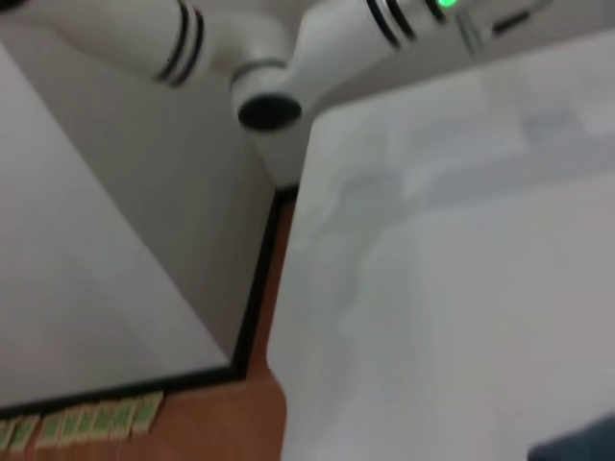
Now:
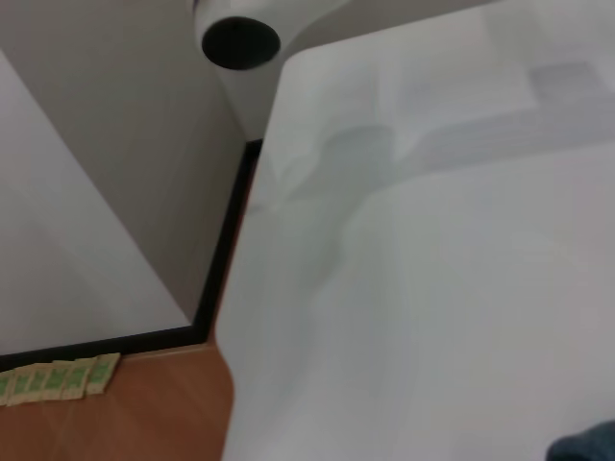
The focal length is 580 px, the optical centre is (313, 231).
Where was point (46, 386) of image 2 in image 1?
[94, 427]
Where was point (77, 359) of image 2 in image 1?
[122, 399]
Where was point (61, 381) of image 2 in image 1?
[108, 422]
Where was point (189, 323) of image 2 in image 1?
[228, 361]
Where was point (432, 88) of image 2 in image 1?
[438, 137]
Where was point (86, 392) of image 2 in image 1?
[131, 432]
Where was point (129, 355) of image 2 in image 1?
[171, 395]
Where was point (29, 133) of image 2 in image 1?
[81, 189]
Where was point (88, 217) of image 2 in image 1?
[134, 264]
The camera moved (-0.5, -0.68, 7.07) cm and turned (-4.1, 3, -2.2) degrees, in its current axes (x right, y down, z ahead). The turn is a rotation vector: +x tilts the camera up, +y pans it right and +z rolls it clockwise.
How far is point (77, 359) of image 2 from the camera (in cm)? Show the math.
Same point in image 1: (122, 399)
Lens distortion: small
Without the rotation = (122, 399) rotated by (4.1, -3, 2.2) degrees = (86, 350)
Parallax in x = 86 - 77 = 9 px, too small to triangulate
Depth ≈ 148.2 cm
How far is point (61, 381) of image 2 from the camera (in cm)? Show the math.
Same point in image 1: (108, 422)
Lens distortion: small
Without the rotation = (108, 422) rotated by (4.1, -3, 2.2) degrees = (71, 372)
Parallax in x = 71 - 61 = 10 px
Pixels from centre = 71 - 313 = -242 px
Depth = (focal length * move right - pixels from centre * move ahead) / parallax = (580 * (-0.5) - (-242) * 7.07) / 10 = (-290 - (-1710.94)) / 10 = 1420.94 / 10 = 142.1 cm
